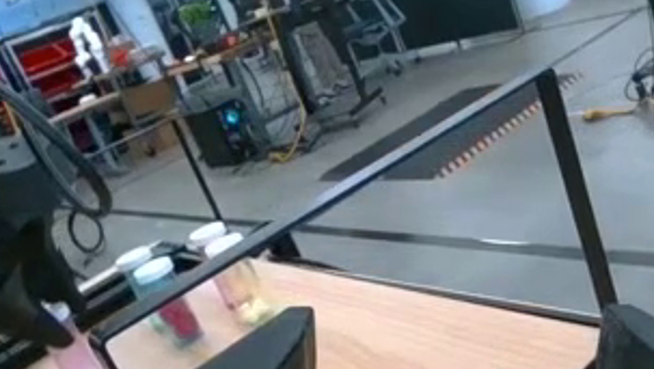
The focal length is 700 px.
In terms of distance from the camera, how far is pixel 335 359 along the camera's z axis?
39.4cm

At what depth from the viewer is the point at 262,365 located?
83 mm

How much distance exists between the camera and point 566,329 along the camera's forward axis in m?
0.339

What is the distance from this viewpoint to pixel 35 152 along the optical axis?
41.8 cm
